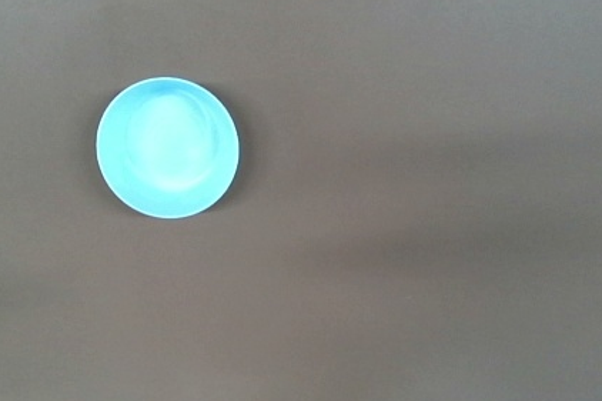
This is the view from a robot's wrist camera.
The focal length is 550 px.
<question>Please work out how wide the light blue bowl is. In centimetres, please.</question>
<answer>12.1</answer>
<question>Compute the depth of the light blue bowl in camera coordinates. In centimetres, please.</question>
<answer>50.5</answer>
